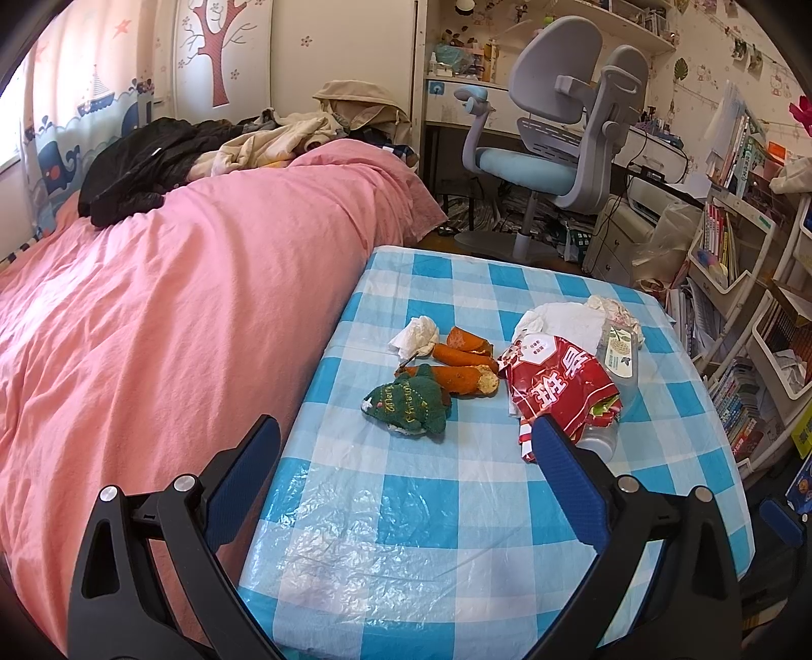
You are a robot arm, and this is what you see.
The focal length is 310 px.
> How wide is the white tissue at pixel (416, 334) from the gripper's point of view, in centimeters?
roughly 3.5 cm
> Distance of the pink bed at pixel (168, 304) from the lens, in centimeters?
roughly 26.1 cm
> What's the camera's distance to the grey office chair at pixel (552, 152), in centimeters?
roughly 62.0 cm
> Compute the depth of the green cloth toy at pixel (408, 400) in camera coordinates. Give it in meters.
roughly 0.239 m
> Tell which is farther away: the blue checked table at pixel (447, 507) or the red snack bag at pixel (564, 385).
the red snack bag
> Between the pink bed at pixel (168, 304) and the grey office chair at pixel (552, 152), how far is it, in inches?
roughly 32.5 in
